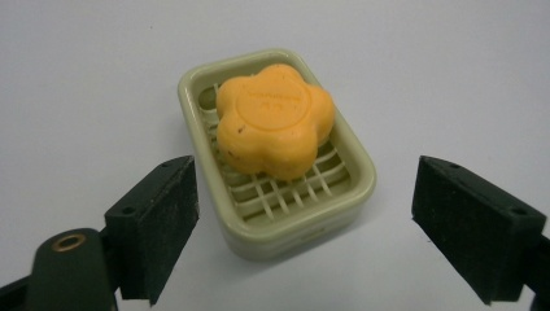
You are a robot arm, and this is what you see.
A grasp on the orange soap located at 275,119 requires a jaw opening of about 6cm.
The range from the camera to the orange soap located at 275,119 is 14cm.
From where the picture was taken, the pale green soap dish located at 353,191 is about 14cm away.
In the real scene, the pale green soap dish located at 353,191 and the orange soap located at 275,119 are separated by 5cm, point to point.
